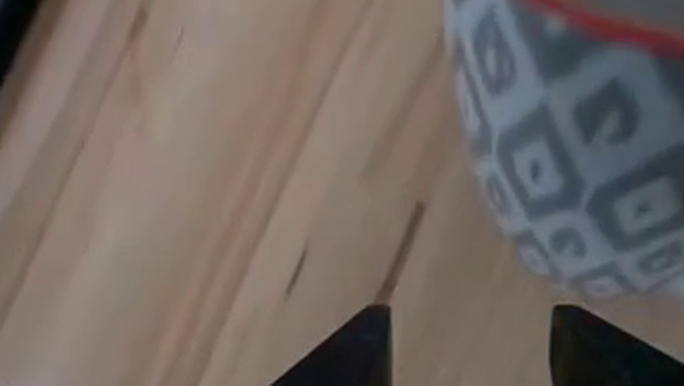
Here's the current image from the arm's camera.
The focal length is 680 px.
Find the distance between the patterned mug near (664, 113) and the camera.

The camera is 3.4in from the patterned mug near (664, 113).

Camera distance of point (124, 218)?

I'd estimate 13.2in.

Calculate the distance from the patterned mug near (664, 113) to point (391, 190).

~7.9in

between point (391, 190) and point (647, 84) which is further from camera

Point (391, 190), it's more distant.

